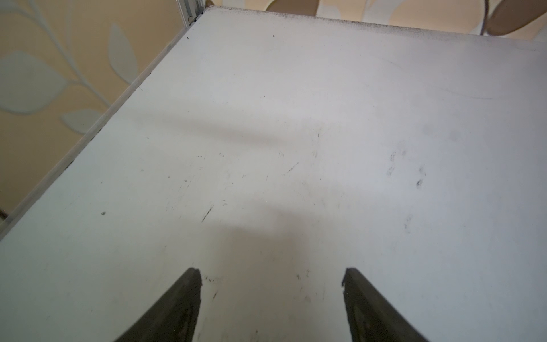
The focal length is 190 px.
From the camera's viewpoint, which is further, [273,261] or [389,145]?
[389,145]

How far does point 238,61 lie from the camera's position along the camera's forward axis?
263mm

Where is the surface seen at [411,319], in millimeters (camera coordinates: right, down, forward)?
(88, 88, 121)

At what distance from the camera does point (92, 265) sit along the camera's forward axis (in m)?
0.14

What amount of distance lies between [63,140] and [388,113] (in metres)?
0.39

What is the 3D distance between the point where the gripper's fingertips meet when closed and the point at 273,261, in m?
0.05

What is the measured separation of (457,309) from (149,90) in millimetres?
340

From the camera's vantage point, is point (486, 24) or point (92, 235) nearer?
point (92, 235)

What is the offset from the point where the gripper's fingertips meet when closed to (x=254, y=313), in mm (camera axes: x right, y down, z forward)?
(-11, 36, 30)

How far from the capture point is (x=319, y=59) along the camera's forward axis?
26.3cm

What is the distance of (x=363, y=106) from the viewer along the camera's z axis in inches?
8.50

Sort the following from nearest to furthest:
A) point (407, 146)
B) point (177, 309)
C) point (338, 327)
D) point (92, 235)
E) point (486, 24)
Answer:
point (177, 309) < point (338, 327) < point (92, 235) < point (407, 146) < point (486, 24)

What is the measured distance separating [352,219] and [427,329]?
0.07 metres

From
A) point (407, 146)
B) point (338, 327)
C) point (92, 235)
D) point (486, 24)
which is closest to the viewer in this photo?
point (338, 327)

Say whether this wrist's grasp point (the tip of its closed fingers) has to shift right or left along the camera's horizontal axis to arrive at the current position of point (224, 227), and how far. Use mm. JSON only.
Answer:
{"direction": "left", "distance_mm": 38}

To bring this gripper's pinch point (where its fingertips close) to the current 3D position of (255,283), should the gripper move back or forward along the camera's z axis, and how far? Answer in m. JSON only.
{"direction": "forward", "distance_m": 0.038}

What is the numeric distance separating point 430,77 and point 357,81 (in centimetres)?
9.3

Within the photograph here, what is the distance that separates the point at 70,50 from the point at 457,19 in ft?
1.81

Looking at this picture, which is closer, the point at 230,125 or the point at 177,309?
the point at 177,309

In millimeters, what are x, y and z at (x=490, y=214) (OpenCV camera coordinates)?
(175, 33, 153)

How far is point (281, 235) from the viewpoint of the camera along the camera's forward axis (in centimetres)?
14.7

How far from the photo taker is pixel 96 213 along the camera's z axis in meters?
0.16

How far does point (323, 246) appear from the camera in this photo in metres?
0.14

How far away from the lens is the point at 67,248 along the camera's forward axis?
0.14 meters

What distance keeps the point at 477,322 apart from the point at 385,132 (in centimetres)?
14.8

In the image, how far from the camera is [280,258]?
0.458 ft

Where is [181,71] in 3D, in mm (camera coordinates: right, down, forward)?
(-121, -123, 252)
